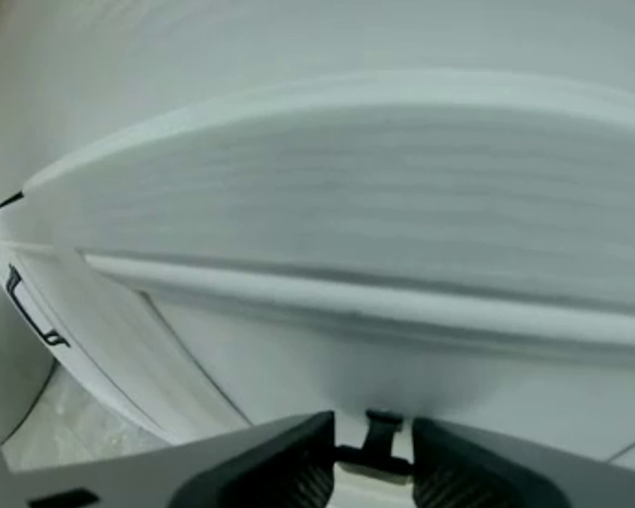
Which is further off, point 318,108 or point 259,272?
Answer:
point 259,272
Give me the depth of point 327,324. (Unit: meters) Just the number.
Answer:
0.084
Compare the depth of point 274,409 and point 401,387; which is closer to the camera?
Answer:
point 401,387
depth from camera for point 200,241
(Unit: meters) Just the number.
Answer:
0.079
